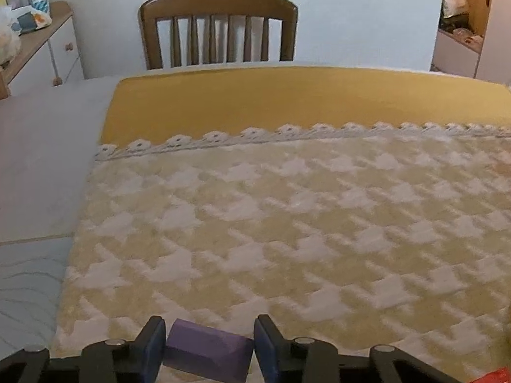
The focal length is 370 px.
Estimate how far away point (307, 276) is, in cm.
21.5
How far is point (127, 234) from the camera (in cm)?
24.7
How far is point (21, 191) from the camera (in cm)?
29.5
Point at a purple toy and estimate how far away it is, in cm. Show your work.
Pixel: (206, 351)
Opposite edges: (166, 341), (249, 363)
Apparent size = √((249 − 166)² + (363 − 341)²) = 86 px
Actual size ≈ 3.2 cm
Distance = focal length × actual size / apparent size = 370 × 3.2 / 86 = 13.8 cm
